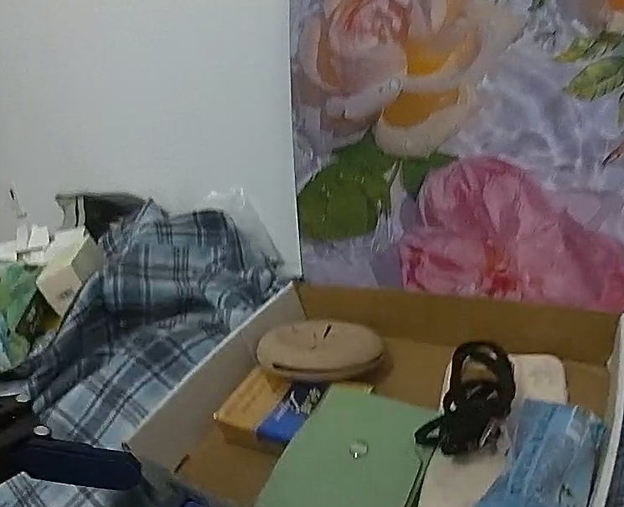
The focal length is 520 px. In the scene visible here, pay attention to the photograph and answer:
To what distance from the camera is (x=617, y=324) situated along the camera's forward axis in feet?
0.828

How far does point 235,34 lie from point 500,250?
341 millimetres

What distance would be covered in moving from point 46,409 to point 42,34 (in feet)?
2.159

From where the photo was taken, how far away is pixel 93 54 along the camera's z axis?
0.654m

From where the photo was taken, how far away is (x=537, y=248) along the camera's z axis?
1.038 ft

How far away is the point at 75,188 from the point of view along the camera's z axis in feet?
2.632

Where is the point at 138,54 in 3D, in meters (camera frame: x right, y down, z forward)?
(-0.225, -0.254, 0.592)

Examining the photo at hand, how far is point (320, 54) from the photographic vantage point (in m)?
0.411

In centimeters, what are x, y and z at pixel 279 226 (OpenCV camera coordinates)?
(-3.4, -2.8, 53.1)

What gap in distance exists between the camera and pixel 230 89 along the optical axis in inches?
20.36

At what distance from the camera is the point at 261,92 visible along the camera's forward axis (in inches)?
19.44

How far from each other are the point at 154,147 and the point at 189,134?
0.249 ft

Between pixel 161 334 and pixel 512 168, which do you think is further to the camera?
pixel 161 334

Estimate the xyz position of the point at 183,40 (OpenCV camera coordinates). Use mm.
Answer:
(-152, -242, 537)

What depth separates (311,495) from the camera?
0.223m

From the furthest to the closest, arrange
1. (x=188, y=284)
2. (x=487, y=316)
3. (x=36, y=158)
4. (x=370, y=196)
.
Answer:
(x=36, y=158) → (x=188, y=284) → (x=370, y=196) → (x=487, y=316)

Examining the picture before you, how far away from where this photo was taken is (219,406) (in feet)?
1.030

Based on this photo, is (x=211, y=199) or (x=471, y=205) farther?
(x=211, y=199)

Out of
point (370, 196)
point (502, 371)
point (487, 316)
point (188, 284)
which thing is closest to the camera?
point (502, 371)

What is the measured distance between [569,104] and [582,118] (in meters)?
0.012

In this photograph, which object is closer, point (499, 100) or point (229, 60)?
point (499, 100)

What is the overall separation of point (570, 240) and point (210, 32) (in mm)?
413

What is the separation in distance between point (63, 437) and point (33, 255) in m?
0.320
